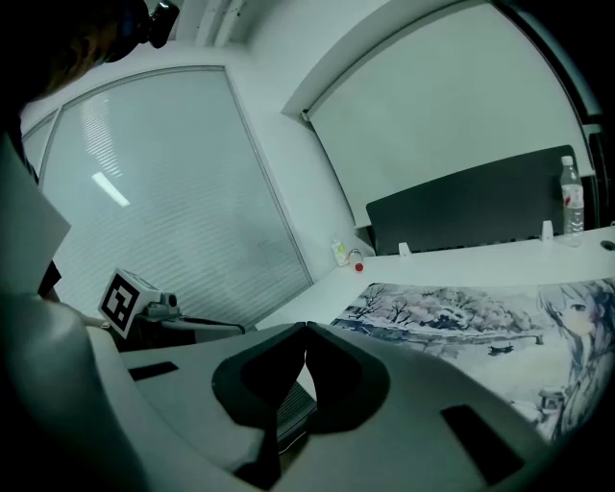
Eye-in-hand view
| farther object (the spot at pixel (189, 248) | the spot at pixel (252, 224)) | spot at pixel (252, 224) |
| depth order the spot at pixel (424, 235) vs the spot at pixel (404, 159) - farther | spot at pixel (404, 159) |
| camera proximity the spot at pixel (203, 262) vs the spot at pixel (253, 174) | spot at pixel (203, 262) |
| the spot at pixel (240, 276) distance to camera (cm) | 54.7 |
